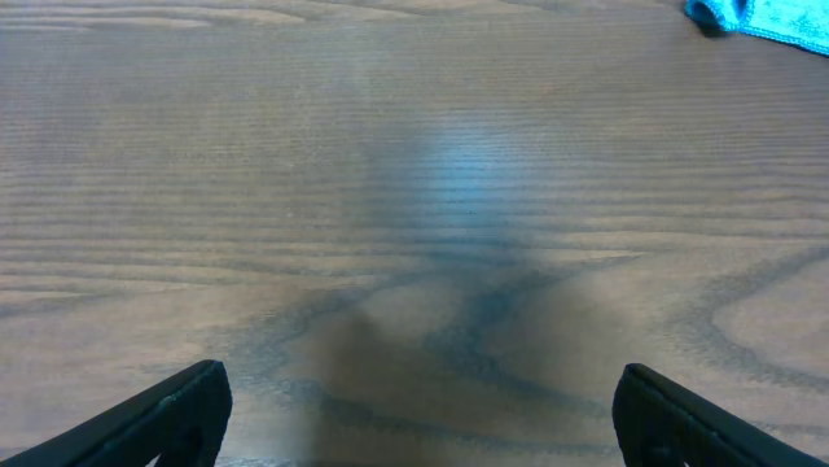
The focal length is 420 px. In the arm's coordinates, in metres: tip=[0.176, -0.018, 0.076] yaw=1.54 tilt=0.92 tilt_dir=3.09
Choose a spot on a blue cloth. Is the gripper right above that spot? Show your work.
Blue cloth: at (790, 21)
Spot straight below the gripper: (409, 409)
Error right in the picture ≈ 0.243 m
Error up in the picture ≈ 0.232 m
Picture right, in the arm's axes = (cos(yaw), sin(yaw)) = (cos(1.54), sin(1.54)) = (0.031, 1.000)
Picture up, in the arm's axes = (-sin(yaw), cos(yaw)) = (-1.000, 0.031)
Move = error right × picture right + error up × picture up = 0.243 × (0.031, 1.000) + 0.232 × (-1.000, 0.031) = (-0.224, 0.250) m
Goal = tip + move = (0.176, -0.018) + (-0.224, 0.250) = (-0.048, 0.232) m
Length of the move = √((-0.224)² + 0.250²) = 0.336 m
Lined up (within 0.02 m)? 0.336 ≥ 0.02, so no
